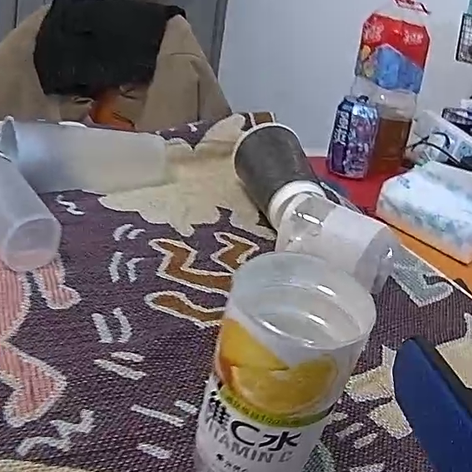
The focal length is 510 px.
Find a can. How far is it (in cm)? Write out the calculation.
Location: (355, 116)
Edge pixels: (345, 177), (362, 97)
Size in pixels = √((362 - 345)² + (177 - 97)²) = 82 px
Physical size ≈ 11.8 cm
Distance = focal length · physical size / size in pixels = 510 · 11.8 / 82 = 73.4 cm
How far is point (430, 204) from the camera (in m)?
0.55
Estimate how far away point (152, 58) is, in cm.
107.2
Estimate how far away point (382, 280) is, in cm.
43.6
